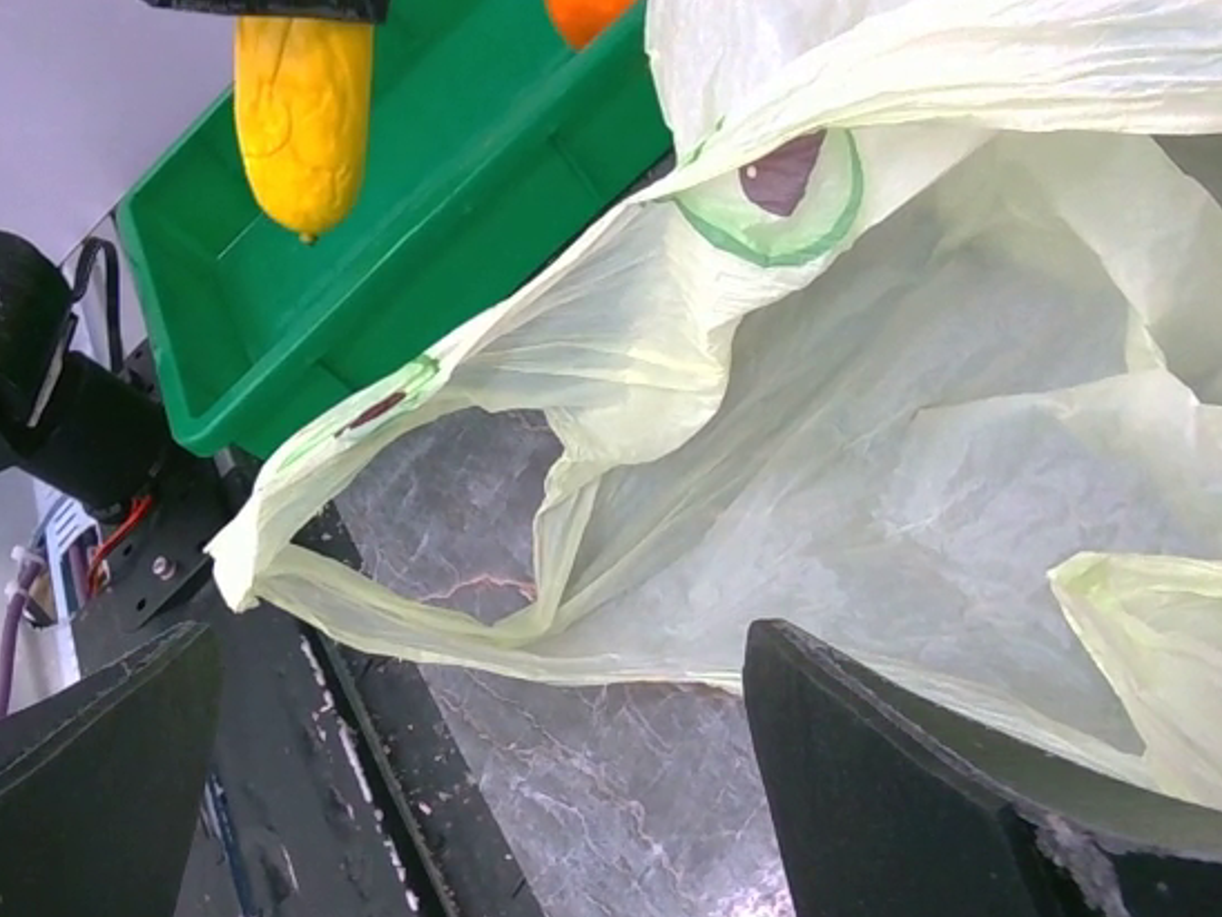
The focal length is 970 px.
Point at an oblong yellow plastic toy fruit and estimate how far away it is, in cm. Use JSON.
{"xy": [302, 59], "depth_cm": 32.2}
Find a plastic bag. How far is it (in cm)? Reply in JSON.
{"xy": [924, 364], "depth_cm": 26.6}
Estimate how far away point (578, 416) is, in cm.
26.9
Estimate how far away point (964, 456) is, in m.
0.245
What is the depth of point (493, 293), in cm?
38.4
